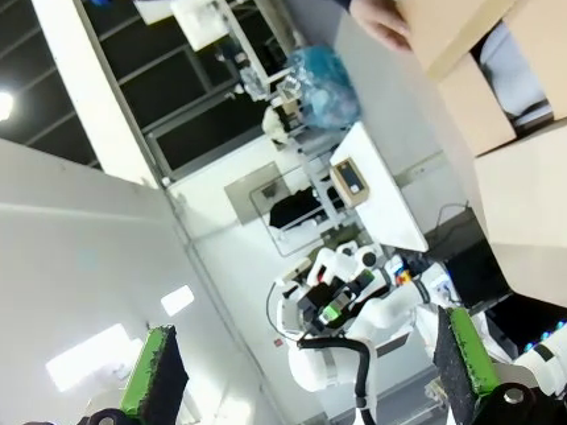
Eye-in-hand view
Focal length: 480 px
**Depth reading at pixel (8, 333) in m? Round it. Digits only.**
1.9

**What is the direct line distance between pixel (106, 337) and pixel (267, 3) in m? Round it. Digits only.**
3.9

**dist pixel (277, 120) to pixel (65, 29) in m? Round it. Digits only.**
3.0

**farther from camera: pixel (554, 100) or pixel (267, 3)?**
pixel (267, 3)

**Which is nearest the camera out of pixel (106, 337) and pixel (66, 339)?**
pixel (66, 339)

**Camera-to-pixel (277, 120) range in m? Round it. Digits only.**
5.2

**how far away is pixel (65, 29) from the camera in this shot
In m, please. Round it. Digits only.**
5.4

